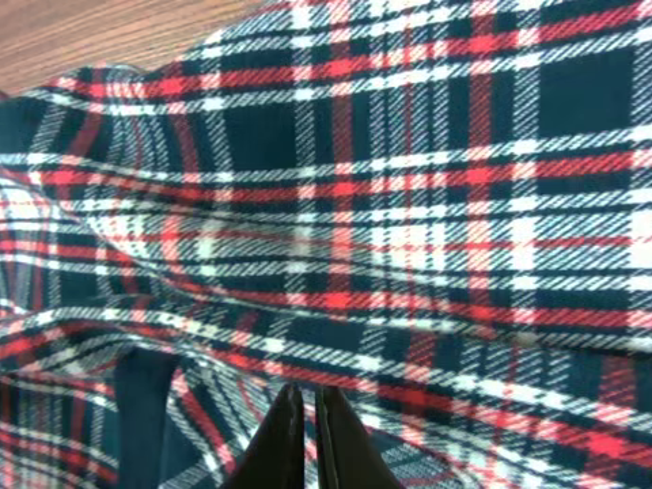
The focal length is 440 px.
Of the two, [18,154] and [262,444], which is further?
[18,154]

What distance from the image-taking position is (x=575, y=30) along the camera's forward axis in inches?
4.34

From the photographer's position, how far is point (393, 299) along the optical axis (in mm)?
120

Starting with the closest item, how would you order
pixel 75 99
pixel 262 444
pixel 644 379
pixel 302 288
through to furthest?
pixel 262 444 → pixel 644 379 → pixel 302 288 → pixel 75 99

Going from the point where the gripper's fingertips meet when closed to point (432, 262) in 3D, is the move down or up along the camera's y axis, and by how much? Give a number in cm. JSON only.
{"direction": "up", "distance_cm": 2.9}

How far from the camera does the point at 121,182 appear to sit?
0.143 metres

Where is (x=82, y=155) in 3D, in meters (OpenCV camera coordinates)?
(-0.080, -0.029, 0.143)

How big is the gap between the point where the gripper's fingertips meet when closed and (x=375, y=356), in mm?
22

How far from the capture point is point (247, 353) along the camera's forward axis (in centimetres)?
12.1

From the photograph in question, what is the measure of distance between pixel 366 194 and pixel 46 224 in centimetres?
13.2

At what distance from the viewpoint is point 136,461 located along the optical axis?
155mm

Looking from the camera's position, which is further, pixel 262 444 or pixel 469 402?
pixel 469 402

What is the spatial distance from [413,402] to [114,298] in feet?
0.342

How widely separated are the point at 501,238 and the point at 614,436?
0.169 feet

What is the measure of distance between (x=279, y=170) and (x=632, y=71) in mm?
95

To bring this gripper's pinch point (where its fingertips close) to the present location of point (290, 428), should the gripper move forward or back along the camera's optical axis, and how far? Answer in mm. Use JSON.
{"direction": "back", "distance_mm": 24}

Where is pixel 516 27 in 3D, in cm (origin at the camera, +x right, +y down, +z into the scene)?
(5.0, -5.7, 11.5)

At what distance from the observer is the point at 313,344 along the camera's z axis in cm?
11.5

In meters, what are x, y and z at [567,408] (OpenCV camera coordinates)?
(0.054, 0.036, 0.098)

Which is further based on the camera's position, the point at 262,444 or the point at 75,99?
the point at 75,99

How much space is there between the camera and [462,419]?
0.105 m

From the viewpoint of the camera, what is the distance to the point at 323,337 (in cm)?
11.6

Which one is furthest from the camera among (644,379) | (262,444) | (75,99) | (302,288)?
(75,99)

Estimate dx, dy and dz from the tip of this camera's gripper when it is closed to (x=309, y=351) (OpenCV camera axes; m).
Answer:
(-0.003, -0.007, 0.020)

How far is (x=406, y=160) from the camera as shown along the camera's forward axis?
127mm

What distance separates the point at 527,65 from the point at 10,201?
0.679 feet
